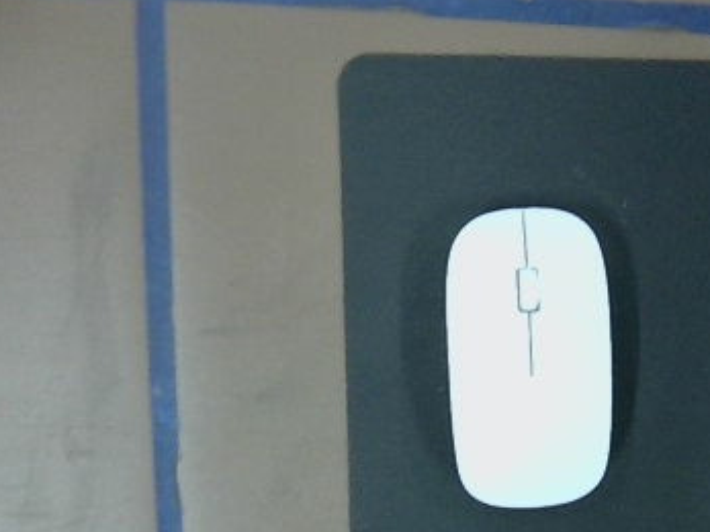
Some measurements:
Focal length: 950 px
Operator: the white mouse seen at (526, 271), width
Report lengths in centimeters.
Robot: Probably around 5.7 centimeters.
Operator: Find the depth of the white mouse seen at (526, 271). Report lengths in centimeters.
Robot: 33.0 centimeters from the camera.
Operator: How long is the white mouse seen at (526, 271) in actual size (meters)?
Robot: Roughly 0.111 meters at its longest.
